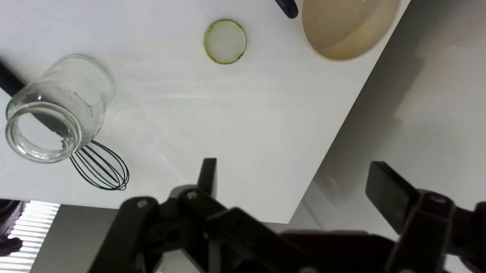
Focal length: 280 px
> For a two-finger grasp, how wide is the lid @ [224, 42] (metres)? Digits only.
0.068
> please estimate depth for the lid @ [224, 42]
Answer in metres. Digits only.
0.432
